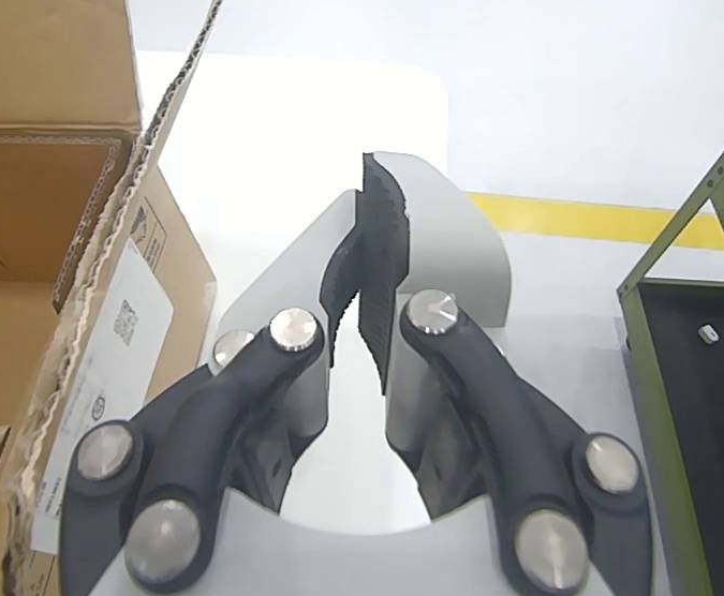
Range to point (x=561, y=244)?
1.14 metres.
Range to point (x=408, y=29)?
1.52 metres.
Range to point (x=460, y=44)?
1.48 metres.
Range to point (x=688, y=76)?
1.39 metres.
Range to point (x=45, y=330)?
0.39 metres.
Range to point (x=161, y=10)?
1.60 metres.
